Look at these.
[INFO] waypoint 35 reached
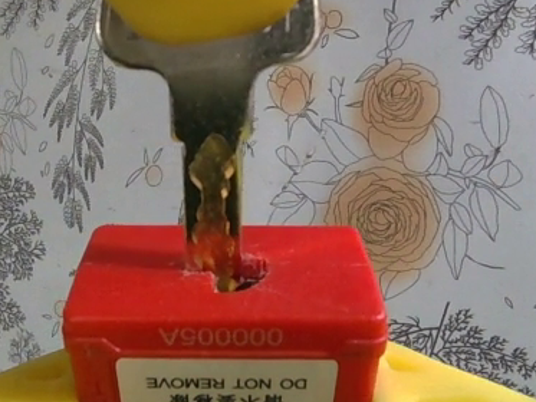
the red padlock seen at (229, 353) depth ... 66 mm.
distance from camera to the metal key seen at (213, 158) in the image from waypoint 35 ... 65 mm.
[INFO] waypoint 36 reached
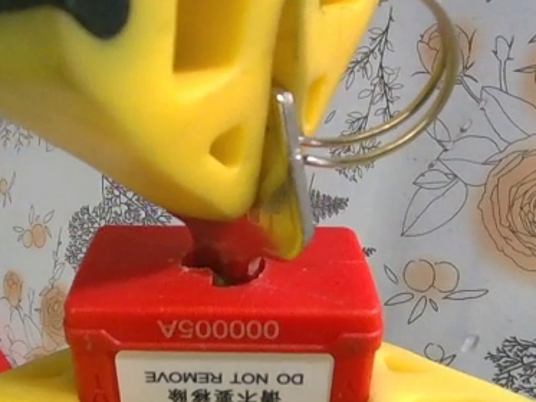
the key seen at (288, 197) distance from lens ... 65 mm.
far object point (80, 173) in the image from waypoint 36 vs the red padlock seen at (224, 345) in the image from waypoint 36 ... Point (80, 173) in the image from waypoint 36.
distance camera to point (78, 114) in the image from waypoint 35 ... 236 mm.
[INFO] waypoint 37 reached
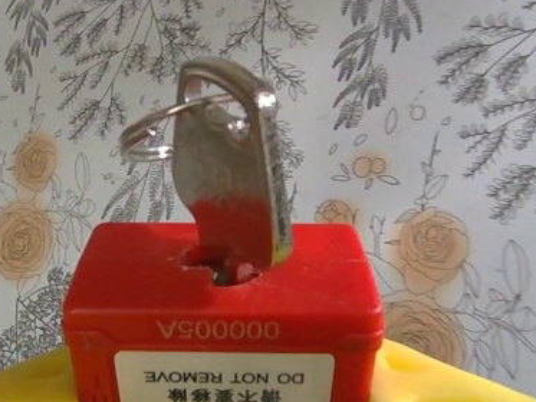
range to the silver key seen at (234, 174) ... 68 mm.
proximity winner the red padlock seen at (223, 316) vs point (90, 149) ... The red padlock seen at (223, 316).
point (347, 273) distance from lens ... 72 mm.
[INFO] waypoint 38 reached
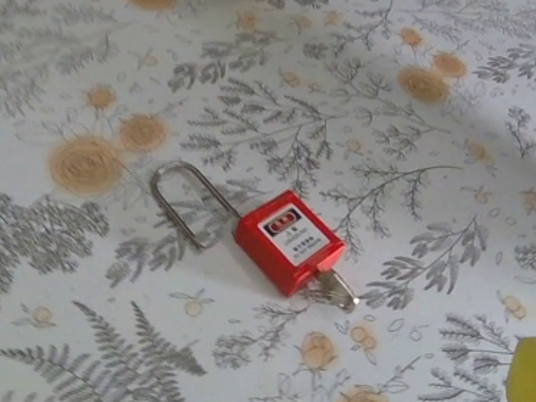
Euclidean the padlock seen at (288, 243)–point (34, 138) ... 158 mm.
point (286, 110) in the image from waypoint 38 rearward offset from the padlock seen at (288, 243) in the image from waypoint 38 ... 85 mm.
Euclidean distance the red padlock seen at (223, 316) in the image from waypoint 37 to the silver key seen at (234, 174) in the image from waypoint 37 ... 17 mm.
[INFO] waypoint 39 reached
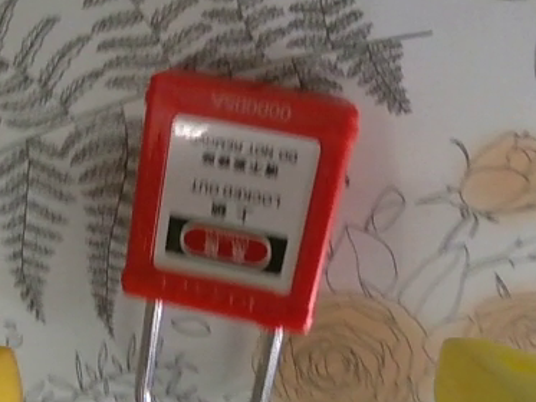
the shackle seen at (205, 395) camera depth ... 141 mm.
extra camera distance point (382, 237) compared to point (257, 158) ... 24 mm.
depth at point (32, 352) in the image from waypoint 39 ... 140 mm.
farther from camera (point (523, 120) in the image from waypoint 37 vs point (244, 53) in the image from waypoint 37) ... Point (244, 53) in the image from waypoint 37.
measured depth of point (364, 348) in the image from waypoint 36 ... 67 mm.
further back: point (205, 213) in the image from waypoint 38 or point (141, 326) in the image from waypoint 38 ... Point (205, 213) in the image from waypoint 38.
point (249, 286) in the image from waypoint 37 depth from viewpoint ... 69 mm.
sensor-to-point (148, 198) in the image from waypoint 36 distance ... 63 mm.
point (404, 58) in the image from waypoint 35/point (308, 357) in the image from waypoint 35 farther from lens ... Point (404, 58) in the image from waypoint 35.
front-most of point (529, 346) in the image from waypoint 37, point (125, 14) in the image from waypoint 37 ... Point (529, 346) in the image from waypoint 37.
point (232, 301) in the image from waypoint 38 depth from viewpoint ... 291 mm.
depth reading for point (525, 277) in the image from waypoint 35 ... 187 mm.
